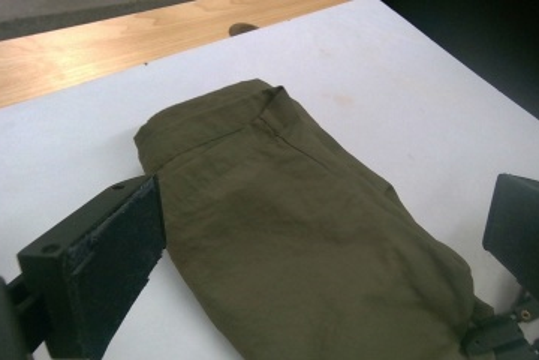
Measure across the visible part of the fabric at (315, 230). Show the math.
Real size ≈ 15.8 cm
Opposite edges: (217, 327), (373, 174)
Apparent size = √((373 − 217)² + (327 − 174)²) = 219 px
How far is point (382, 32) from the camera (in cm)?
46.5
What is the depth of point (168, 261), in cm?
21.9
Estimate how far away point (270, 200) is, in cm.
21.8
